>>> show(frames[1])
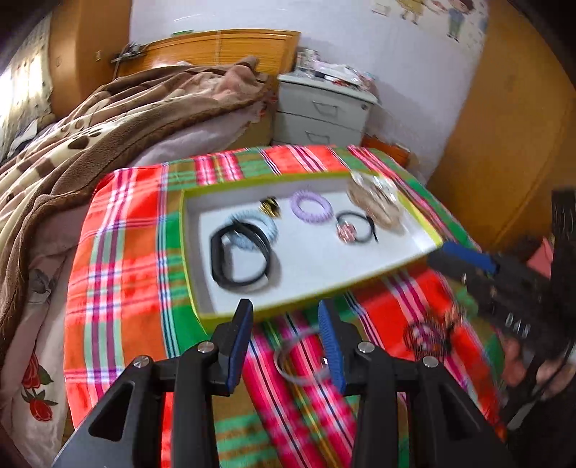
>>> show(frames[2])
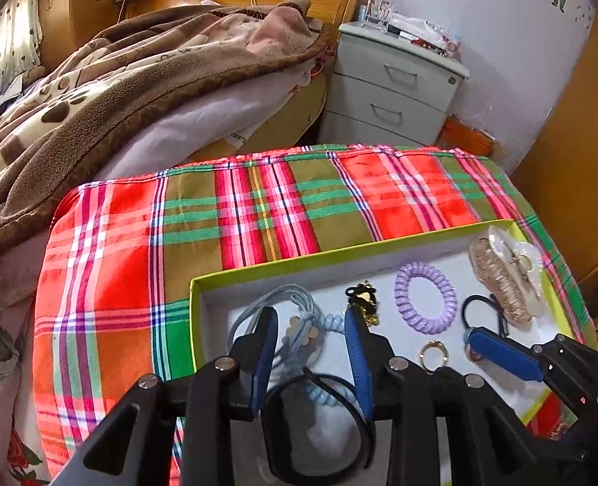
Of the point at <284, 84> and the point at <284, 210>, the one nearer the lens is the point at <284, 210>.
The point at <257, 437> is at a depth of 0.106 metres.
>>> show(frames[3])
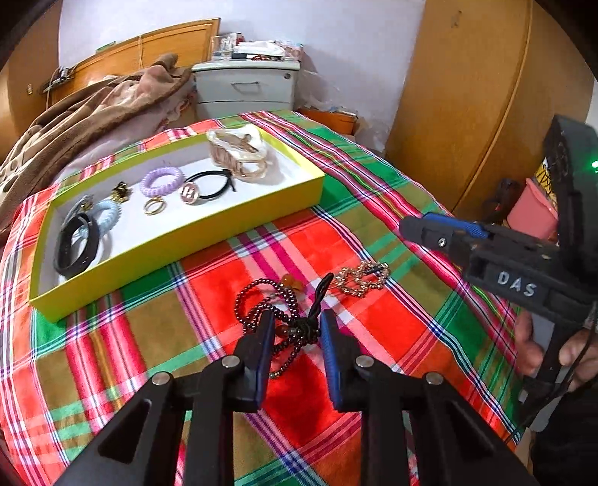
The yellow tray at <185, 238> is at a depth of 0.149 metres.
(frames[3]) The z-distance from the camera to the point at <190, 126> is 0.323 metres.
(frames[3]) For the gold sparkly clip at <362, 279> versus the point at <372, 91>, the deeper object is the point at <372, 91>.
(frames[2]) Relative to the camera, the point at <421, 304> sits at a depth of 0.163 metres.
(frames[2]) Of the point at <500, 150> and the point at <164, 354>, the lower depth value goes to the point at <164, 354>.
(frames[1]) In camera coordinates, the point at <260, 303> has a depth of 0.180 metres.
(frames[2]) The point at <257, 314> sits 0.146 metres from the camera.
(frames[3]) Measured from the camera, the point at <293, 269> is 0.169 metres away.
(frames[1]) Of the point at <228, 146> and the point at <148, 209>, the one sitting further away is the point at <228, 146>.
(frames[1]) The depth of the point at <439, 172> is 1.095 metres.
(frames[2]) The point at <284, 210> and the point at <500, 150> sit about 1.236 metres from each other.
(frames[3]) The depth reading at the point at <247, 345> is 0.086 metres.
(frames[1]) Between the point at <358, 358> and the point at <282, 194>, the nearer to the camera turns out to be the point at <358, 358>.
